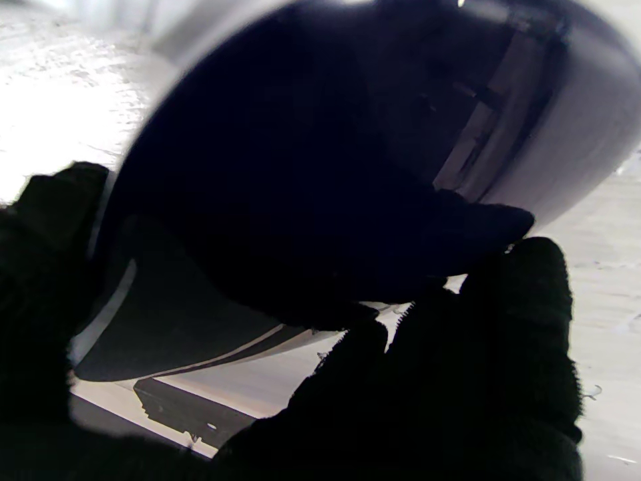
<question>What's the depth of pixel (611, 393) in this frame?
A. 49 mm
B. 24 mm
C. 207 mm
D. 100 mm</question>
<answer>C</answer>
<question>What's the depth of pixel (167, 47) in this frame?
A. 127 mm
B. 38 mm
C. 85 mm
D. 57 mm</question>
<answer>A</answer>
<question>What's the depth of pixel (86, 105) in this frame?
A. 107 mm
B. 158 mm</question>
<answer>B</answer>
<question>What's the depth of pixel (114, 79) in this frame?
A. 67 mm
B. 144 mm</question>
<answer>B</answer>
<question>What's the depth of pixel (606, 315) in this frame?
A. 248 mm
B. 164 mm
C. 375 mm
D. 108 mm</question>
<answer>B</answer>
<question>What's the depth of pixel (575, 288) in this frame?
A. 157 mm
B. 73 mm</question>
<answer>A</answer>
